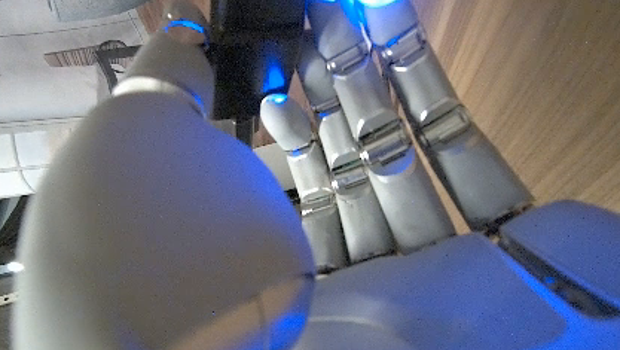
| range to point <553, 49> | 19.5 cm |
| estimated 3D distance, point <24, 18> to point <515, 107> | 50.2 cm |
| point <515, 107> distance from viewpoint | 22.7 cm |
| camera-to-point <8, 133> distance | 45.4 cm |
| lens-to-point <24, 18> distance | 36.1 cm |
| point <616, 116> depth | 17.4 cm |
| depth of point <556, 32> | 19.1 cm |
| straight-line distance point <37, 107> to point <8, 133> | 6.2 cm |
